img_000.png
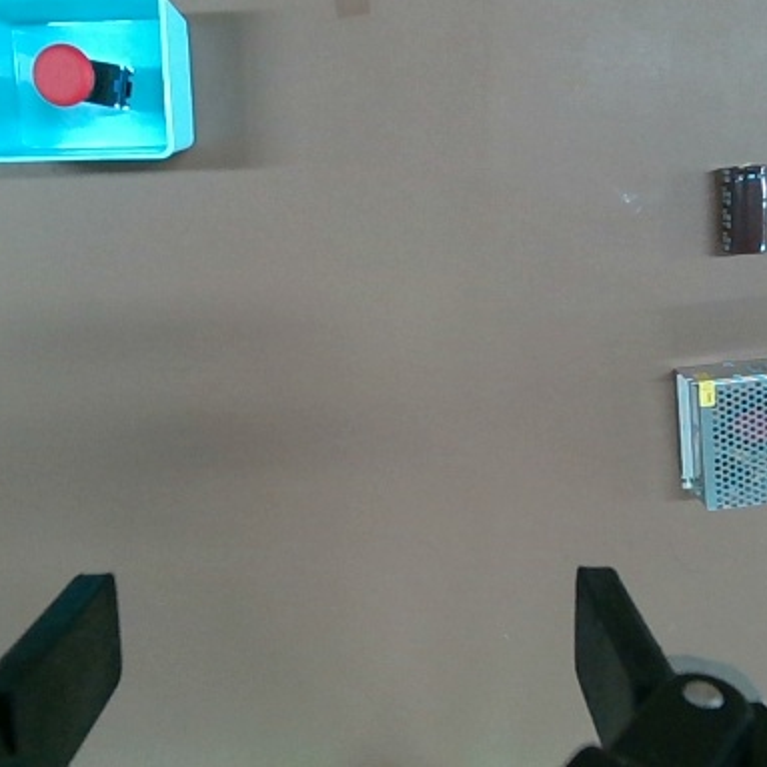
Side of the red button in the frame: left.
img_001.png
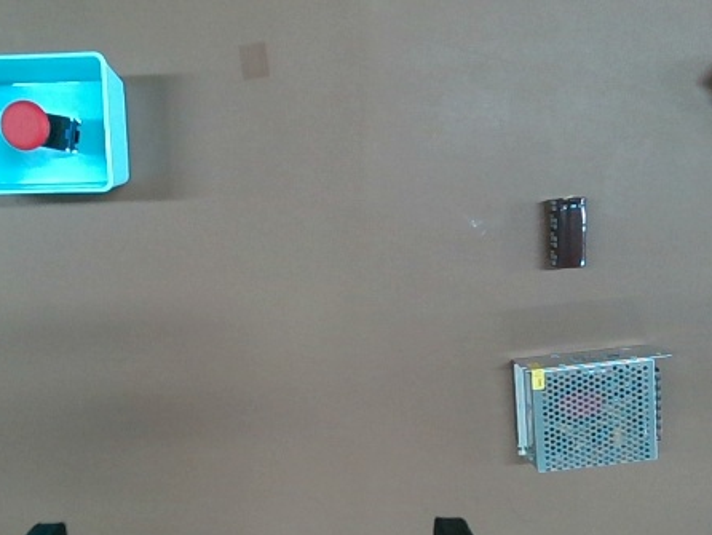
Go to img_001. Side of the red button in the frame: left.
